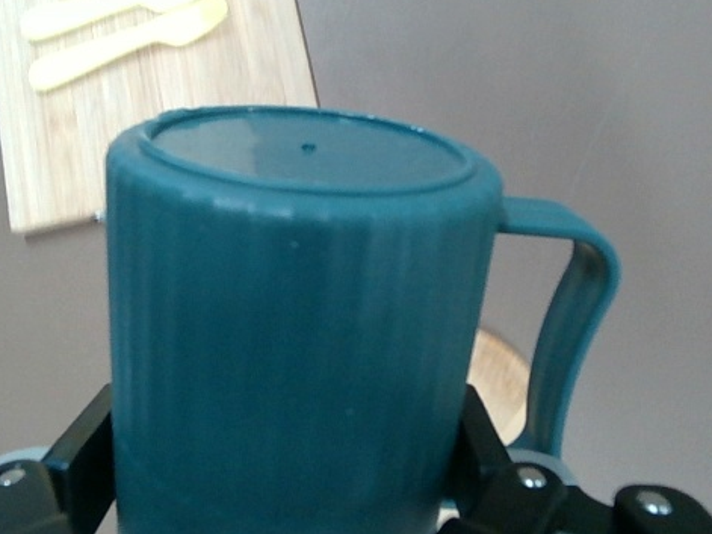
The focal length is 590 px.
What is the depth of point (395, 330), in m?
0.100
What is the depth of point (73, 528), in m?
0.086
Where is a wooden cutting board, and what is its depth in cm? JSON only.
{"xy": [251, 61], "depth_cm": 42.6}
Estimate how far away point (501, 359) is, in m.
0.388
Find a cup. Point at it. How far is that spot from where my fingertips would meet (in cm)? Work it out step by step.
Where the fingertips would meet: at (288, 425), depth ≈ 16.4 cm
Cup: at (301, 250), depth ≈ 9.1 cm
Ahead = object depth - fingertip depth = 9.1 - 16.4 = -7.3 cm
Right of the fingertips ≈ 0.7 cm
Down from the fingertips ≈ -5.5 cm
Total distance = √(ahead² + right² + down²) = √((-7.3)² + 0.7² + (-5.5)²) = 9.2 cm
